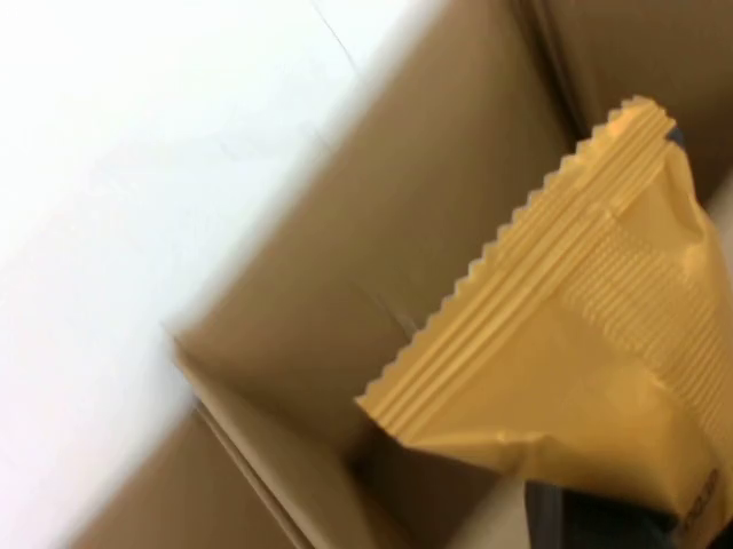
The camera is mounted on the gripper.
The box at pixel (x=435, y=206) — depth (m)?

Around 0.404 m.

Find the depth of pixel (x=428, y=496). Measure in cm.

Around 43.3 cm.

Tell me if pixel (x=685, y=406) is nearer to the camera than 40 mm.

nope

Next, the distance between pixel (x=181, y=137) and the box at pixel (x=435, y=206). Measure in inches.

6.2 in or so.

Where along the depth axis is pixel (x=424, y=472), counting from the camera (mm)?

Depth: 442 mm.

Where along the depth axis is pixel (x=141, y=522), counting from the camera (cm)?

The depth is 37.9 cm.

